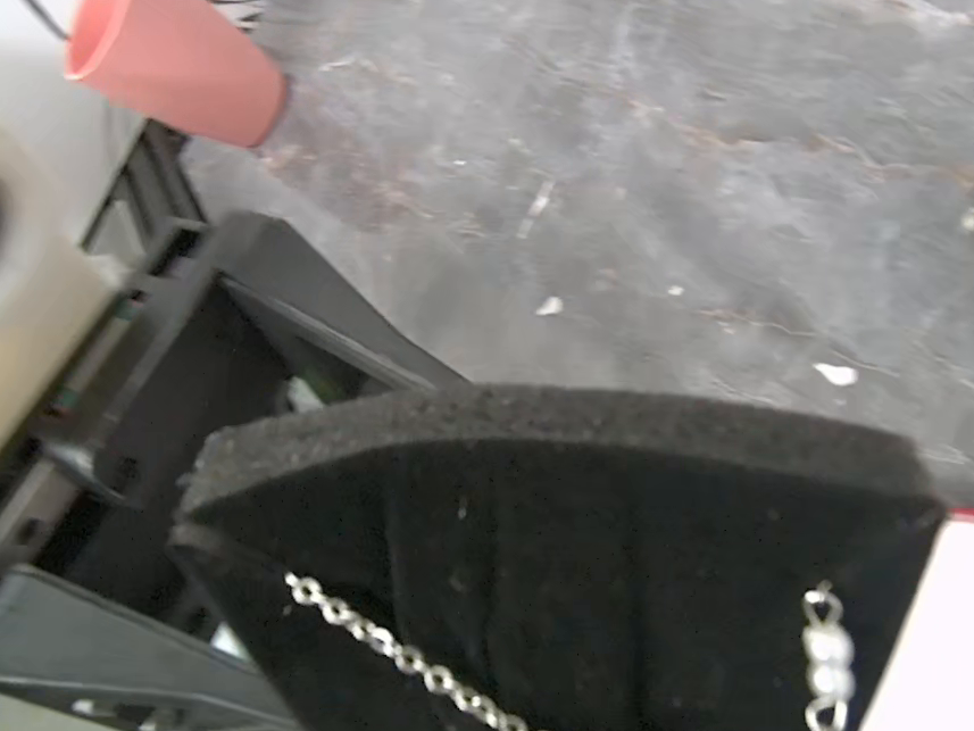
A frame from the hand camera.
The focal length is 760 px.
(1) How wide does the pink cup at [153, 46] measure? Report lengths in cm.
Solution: About 7.0 cm across.
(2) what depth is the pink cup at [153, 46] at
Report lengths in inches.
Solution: 16.4 in or so.
